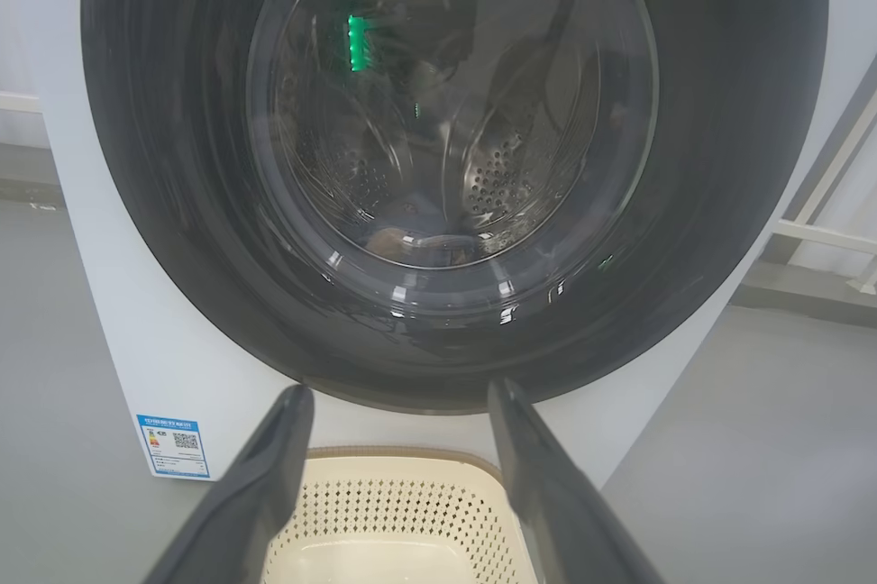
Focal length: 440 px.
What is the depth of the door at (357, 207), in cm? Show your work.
Physical size ≈ 44.1 cm
Endpoints: (125, 207), (773, 207)
Size in pixels = 773 − 125 = 648 px
Distance = focal length × physical size / size in pixels = 440 × 44.1 / 648 = 29.9 cm
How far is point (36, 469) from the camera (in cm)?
52.0
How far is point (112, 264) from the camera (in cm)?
35.2
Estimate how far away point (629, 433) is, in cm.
49.4
